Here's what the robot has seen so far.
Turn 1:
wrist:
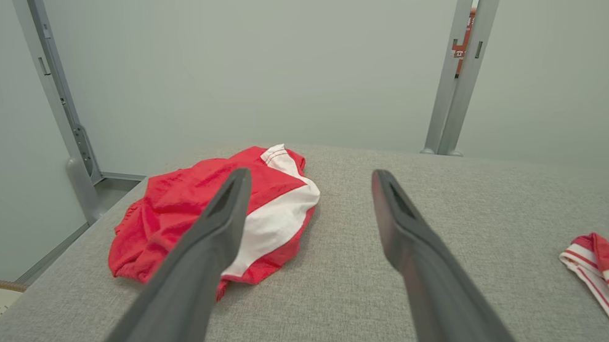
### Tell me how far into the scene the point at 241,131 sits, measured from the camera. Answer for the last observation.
0.798 m

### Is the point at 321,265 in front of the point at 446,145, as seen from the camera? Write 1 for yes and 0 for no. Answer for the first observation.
1

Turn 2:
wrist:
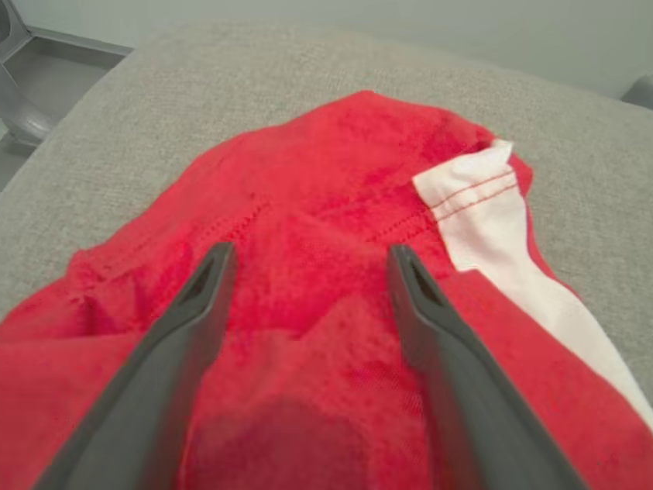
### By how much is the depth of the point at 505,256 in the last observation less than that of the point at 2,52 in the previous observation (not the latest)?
0.368 m

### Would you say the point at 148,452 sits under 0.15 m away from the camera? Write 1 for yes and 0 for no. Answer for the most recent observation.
1

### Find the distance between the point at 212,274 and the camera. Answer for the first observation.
0.075 m

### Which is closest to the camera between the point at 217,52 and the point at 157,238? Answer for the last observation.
The point at 157,238

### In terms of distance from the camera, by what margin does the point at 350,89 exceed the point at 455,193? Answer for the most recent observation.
0.083 m

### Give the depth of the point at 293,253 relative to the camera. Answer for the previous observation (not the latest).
0.254 m

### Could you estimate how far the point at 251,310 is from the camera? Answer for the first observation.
0.226 m

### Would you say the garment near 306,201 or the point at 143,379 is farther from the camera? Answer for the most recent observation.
The garment near 306,201

